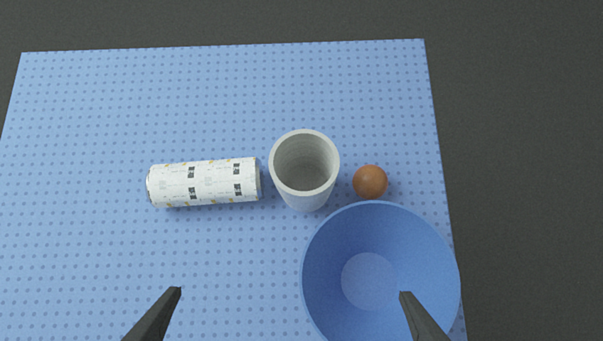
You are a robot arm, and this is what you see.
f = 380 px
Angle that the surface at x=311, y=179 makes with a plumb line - 90°
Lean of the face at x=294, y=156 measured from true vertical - 3°
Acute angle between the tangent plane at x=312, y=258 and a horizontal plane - 62°
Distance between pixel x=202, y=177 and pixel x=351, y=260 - 20.0 centimetres
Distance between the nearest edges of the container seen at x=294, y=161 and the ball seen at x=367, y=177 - 2.4 centimetres
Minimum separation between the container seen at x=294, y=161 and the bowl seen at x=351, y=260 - 2.0 centimetres
